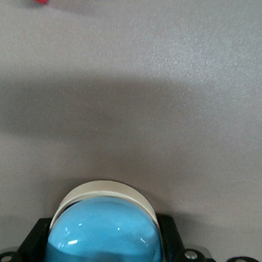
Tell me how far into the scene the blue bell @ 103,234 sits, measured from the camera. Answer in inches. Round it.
roughly 5 inches
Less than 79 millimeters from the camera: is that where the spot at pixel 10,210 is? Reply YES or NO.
NO
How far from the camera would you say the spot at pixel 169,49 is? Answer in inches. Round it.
roughly 5 inches
